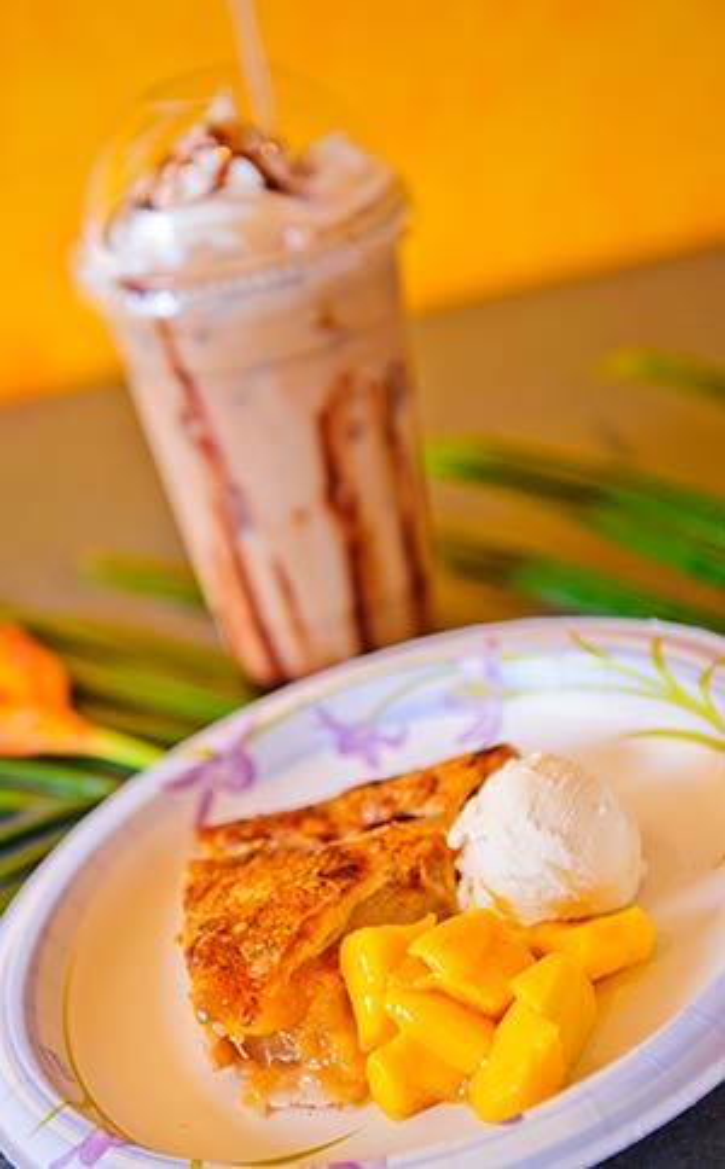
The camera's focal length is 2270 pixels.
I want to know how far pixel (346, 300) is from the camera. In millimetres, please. 674
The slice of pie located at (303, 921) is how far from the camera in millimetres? 554
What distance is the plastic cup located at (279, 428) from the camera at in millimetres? 689
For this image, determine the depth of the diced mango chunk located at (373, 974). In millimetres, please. 539
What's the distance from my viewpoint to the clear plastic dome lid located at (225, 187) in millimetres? 659
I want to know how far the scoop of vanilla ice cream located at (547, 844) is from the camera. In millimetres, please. 563
